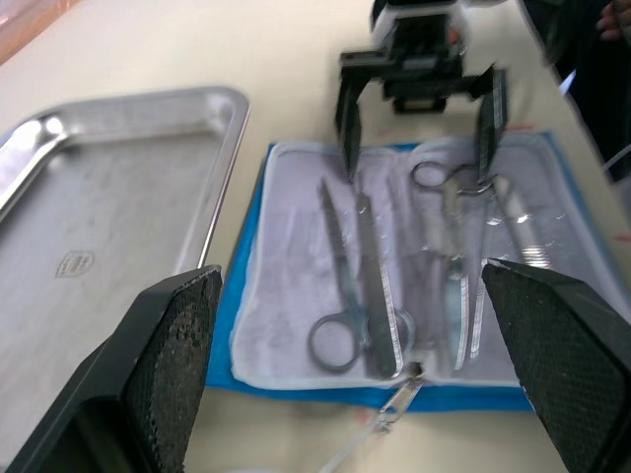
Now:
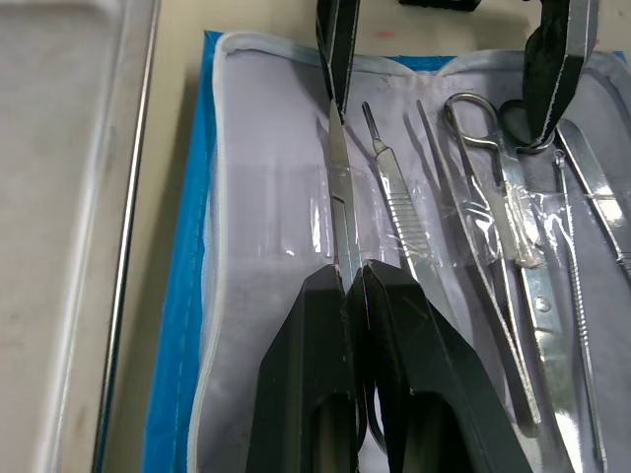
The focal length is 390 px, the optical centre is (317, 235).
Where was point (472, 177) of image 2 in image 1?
[425, 210]
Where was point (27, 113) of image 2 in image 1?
[171, 189]
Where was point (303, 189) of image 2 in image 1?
[313, 219]
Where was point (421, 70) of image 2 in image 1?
[402, 151]
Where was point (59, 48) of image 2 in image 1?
[193, 155]
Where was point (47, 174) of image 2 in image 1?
[177, 218]
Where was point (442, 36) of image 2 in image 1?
[420, 131]
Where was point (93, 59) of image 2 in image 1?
[209, 159]
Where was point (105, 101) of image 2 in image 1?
[211, 179]
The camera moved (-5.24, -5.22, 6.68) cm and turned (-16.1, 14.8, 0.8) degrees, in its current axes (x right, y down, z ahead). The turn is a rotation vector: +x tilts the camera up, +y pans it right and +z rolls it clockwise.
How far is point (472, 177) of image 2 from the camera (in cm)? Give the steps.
Match in image 1: (425, 210)
Lens distortion: small
With the camera's turn undone = (425, 210) rotated by (16.1, -14.8, -0.8) degrees = (323, 97)
Shift in x = 323 - 472 = -149 px
Pixels from centre = 323 - 317 = 6 px
Depth = (focal length × move right - pixels from centre × move ahead) / shift = (390 × (-5.24) - 6 × 6.68) / (-149) = (-2043.6 - 40.08) / (-149) = -2083.68 / (-149) = 14.0 cm
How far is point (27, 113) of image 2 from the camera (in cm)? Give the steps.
Match in image 1: (171, 189)
Lens distortion: too large to triangulate
Estimated depth ≈ 15.1 cm
